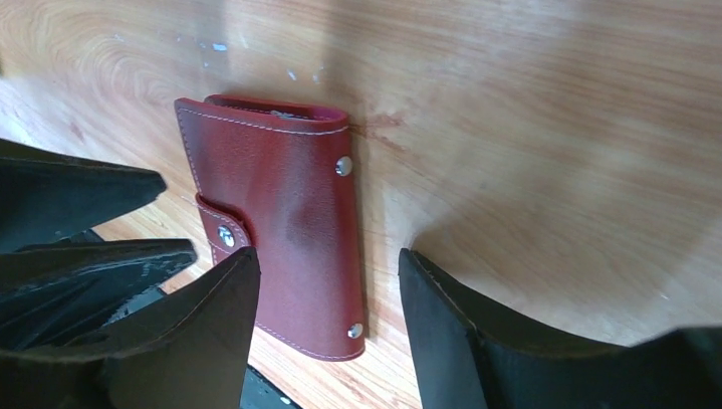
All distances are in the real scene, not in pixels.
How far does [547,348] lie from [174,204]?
0.230 m

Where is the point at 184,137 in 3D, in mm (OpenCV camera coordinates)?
(-70, -27, 166)

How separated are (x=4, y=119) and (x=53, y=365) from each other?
487mm

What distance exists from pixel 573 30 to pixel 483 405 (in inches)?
3.02

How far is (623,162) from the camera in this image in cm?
9.8

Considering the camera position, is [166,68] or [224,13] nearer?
[224,13]

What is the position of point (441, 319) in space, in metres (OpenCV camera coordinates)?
(0.019, 0.027, 0.103)

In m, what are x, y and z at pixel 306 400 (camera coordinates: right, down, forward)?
(-0.033, 0.118, 0.258)

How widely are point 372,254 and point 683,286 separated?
92mm

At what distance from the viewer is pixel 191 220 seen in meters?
0.244

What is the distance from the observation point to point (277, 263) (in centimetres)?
16.9

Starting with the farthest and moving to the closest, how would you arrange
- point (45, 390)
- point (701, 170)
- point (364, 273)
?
point (364, 273), point (701, 170), point (45, 390)

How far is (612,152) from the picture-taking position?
0.323ft

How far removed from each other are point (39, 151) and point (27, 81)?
23.5 centimetres

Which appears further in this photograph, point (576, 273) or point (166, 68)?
point (166, 68)

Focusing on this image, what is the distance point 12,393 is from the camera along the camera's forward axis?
0.039m

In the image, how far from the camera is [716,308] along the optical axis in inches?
3.96

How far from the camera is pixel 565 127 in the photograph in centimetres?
10.2

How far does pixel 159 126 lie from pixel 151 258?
0.102m

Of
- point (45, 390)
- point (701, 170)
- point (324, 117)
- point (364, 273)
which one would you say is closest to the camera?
point (45, 390)

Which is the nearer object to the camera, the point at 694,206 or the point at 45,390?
the point at 45,390

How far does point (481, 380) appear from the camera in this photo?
75 millimetres

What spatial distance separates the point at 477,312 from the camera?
0.089 meters
